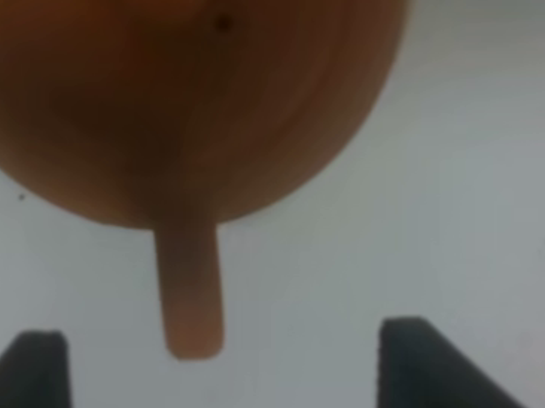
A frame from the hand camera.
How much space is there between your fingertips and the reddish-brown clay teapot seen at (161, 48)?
~54mm
